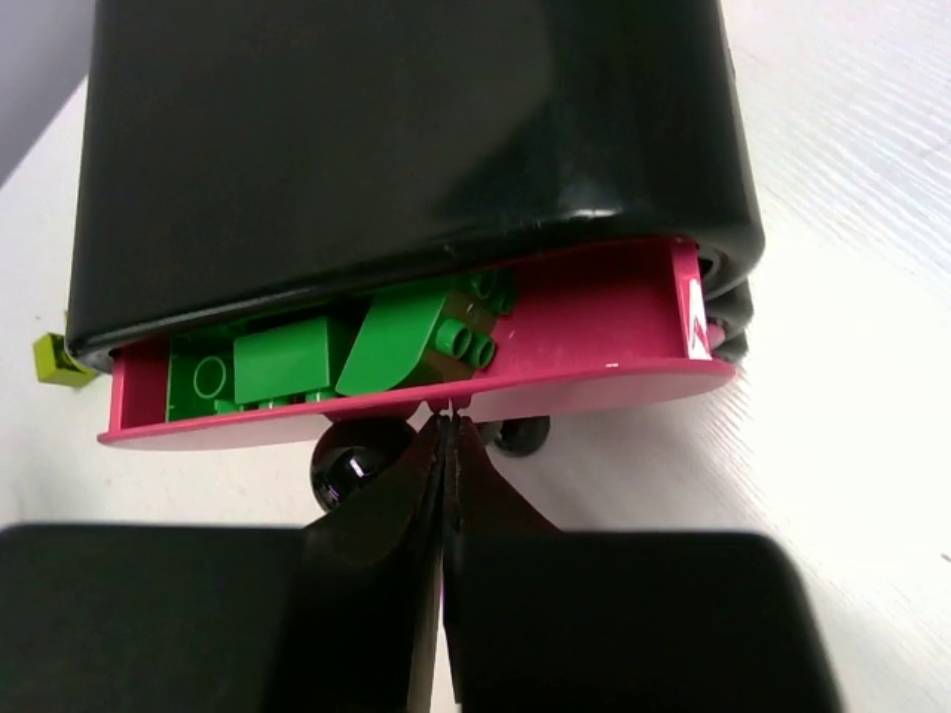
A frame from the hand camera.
Q: Can I get the width of the gap we see green bricks? In mm, please.
A: roughly 19 mm
Q: Tell me the distance from the camera to the gap we see green bricks. In mm, please.
A: roughly 151 mm
